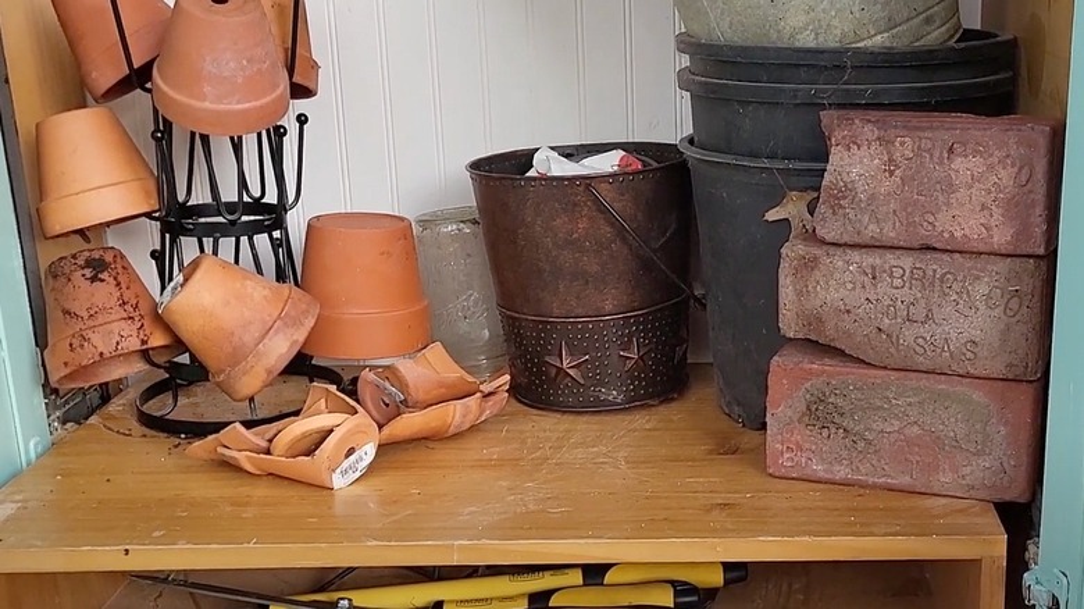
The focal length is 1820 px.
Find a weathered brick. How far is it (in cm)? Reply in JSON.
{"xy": [901, 427], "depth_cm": 139.1}
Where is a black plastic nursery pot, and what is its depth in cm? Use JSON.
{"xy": [855, 60], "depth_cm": 140.0}
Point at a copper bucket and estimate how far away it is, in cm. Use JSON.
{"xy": [589, 275], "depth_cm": 157.8}
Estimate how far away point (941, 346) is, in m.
1.36
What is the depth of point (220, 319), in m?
1.52
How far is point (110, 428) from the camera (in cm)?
164.4
